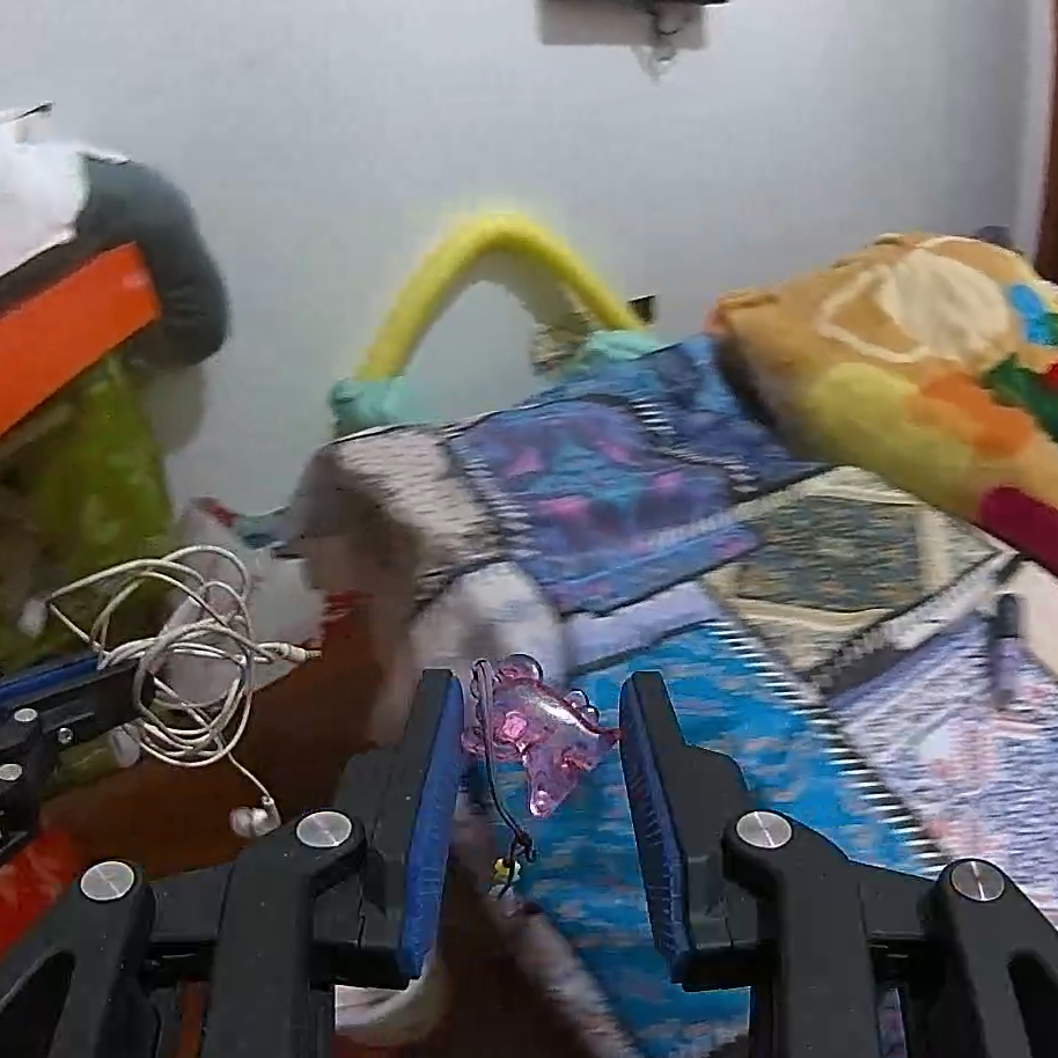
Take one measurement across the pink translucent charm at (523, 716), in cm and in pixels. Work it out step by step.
Real size ≈ 2.5 cm
Edges: (490, 678), (578, 778)
Size in pixels = √((578 - 490)² + (778 - 678)²) = 133 px
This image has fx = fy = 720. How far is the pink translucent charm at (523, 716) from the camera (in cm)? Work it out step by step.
Depth = focal length × real size / size in pixels = 720 × 2.5 / 133 = 13.5 cm
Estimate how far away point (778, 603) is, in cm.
49.4
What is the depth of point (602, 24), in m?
1.133
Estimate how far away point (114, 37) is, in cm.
75.4
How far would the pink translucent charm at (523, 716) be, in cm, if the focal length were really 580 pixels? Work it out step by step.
Depth = focal length × real size / size in pixels = 580 × 2.5 / 133 = 10.9 cm
